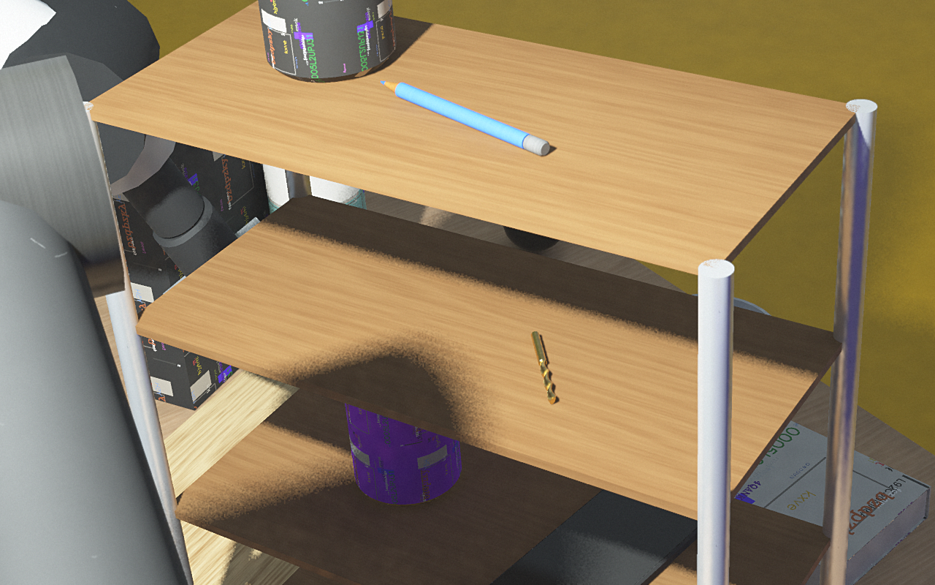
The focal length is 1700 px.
**What depth does the camera see the pen at 470,118 at?**
93.7 centimeters

**What's the distance between the pen at 470,118 and the spot at 481,161?**
4.0 centimeters

**how about the spot at 333,522, is it farther than 77 centimeters from the camera**
yes

**Along the viewing direction, how far away is the spot at 540,403?**
97.8 centimeters

**Say which is more distant from the camera: the spot at 153,383 or the spot at 115,138.**
the spot at 153,383

**Which one is less deep in the scene, the spot at 143,186 or the spot at 481,161?**
the spot at 481,161

